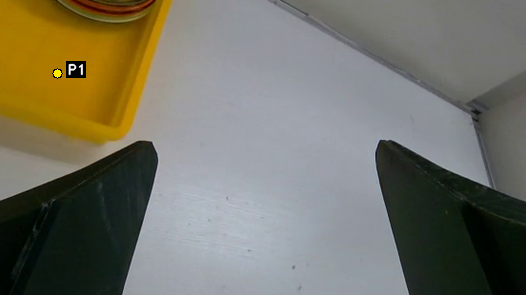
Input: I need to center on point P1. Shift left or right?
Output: My answer: left.
